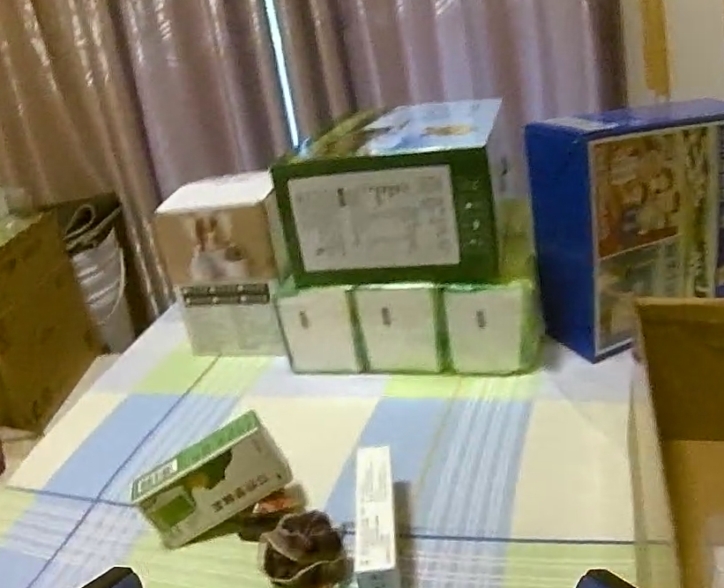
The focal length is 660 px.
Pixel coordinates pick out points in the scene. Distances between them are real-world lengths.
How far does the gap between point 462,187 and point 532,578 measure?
0.330 m

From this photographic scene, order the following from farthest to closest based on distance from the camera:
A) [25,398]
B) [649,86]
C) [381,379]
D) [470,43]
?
[470,43]
[25,398]
[649,86]
[381,379]

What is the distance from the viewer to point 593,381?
0.597m

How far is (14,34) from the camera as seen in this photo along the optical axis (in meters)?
1.704

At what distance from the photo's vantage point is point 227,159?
1750 mm

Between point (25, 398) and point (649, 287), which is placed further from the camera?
point (25, 398)

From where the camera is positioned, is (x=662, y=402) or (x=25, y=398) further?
(x=25, y=398)

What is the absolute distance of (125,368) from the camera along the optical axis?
2.527 feet

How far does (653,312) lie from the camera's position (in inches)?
17.93

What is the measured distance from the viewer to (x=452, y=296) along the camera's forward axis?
61.1 cm

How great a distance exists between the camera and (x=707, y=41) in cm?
73.8

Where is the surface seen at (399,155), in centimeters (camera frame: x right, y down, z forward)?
(3.3, -12.3, 57.3)

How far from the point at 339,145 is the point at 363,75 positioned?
3.268 ft

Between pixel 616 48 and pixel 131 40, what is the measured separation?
121.0 cm

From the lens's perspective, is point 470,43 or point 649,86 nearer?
point 649,86

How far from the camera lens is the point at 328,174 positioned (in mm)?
597

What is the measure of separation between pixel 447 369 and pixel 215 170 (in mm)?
1293

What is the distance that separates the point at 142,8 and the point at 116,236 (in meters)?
0.634

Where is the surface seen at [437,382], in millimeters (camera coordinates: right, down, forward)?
(74, 85, 637)

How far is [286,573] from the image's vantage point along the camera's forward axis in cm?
40.9

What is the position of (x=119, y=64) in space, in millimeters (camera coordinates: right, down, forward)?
(-643, -643, 1636)

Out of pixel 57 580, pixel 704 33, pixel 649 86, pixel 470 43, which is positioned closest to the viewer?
pixel 57 580

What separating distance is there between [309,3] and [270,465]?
1.310 m
